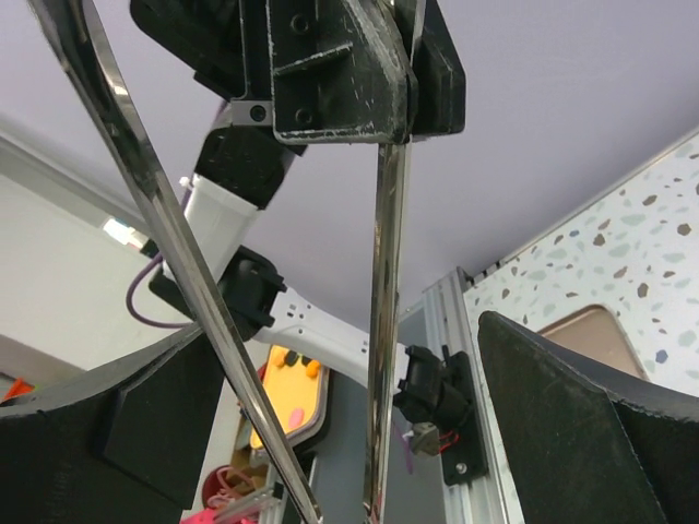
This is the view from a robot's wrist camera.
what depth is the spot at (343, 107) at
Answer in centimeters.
Somewhere near 11.9 centimeters.
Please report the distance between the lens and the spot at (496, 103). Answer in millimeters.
It's roughly 623 millimeters from the lens.
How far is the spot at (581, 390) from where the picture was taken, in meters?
Close to 0.082 meters.
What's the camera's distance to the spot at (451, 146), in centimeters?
67.1 centimeters from the camera.
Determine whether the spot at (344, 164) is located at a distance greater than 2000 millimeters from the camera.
No.
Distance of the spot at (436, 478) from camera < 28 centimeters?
No.
